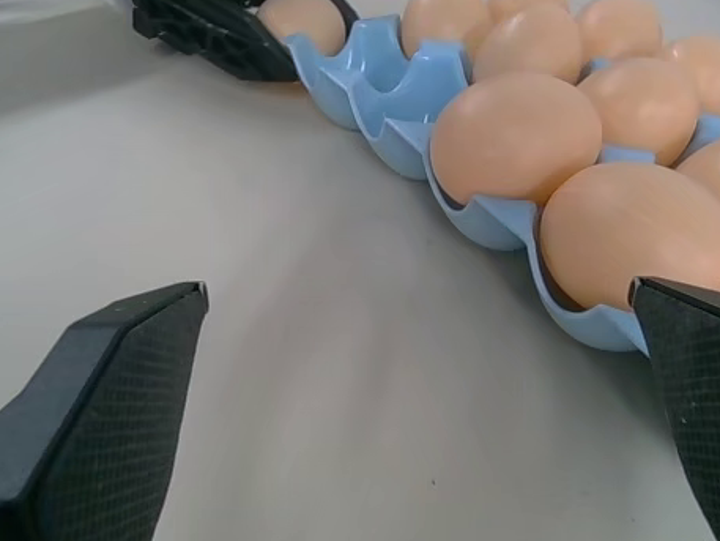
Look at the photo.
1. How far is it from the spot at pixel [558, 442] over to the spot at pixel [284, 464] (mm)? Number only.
66
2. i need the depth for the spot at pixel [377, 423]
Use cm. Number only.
15.4
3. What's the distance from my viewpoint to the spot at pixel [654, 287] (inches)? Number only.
3.8
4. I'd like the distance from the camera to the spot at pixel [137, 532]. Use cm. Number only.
7.7
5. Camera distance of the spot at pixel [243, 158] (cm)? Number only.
24.0
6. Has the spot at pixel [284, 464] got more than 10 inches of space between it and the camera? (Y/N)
N
